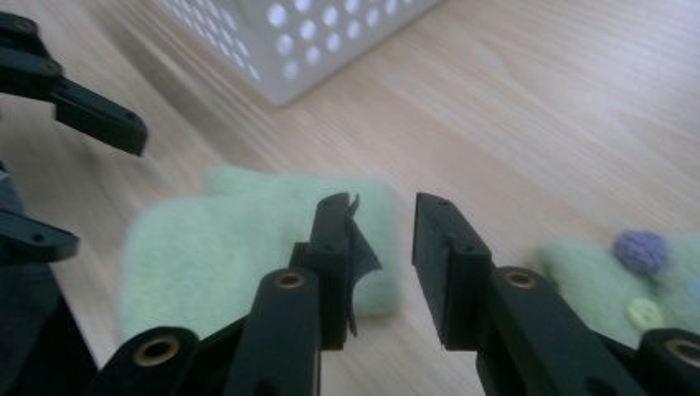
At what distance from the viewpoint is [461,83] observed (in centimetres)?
20.5

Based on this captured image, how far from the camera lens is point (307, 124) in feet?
0.653

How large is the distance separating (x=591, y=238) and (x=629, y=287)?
0.029m

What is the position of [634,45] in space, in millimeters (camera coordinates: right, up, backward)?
(167, 89, -208)

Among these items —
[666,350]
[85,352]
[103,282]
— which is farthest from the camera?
[85,352]

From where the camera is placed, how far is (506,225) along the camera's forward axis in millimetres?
159

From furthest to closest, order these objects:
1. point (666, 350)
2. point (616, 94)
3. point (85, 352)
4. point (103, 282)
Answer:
point (85, 352), point (616, 94), point (103, 282), point (666, 350)

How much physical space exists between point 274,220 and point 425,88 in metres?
0.117

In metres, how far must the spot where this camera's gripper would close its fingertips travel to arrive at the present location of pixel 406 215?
0.056

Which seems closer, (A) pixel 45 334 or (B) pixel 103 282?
(B) pixel 103 282

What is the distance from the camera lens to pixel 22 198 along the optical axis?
7.50 inches

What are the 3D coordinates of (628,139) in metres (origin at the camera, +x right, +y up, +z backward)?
(0.137, 0.029, -0.175)

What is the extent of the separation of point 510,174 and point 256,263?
12.3 cm

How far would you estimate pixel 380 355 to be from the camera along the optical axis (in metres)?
0.136

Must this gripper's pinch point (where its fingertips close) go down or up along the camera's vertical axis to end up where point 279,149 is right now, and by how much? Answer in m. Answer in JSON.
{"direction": "up", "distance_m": 0.032}

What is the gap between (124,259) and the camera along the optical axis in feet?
0.528

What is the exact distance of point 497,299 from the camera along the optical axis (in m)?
0.064

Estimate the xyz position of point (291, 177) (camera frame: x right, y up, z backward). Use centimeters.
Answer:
(-2.8, 1.0, -17.5)

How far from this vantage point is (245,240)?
0.139 metres

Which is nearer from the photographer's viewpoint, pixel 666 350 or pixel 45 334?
pixel 666 350

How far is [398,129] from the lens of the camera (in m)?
0.192

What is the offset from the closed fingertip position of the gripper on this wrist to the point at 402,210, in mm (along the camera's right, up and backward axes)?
(16, 1, -55)

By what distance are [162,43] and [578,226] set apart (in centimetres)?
27.7

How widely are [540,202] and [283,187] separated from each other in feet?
0.389

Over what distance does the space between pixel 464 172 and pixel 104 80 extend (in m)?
0.235

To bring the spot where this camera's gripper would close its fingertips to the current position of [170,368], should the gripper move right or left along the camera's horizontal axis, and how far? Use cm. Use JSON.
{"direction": "left", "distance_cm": 3.4}

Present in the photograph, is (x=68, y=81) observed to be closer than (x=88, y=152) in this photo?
Yes
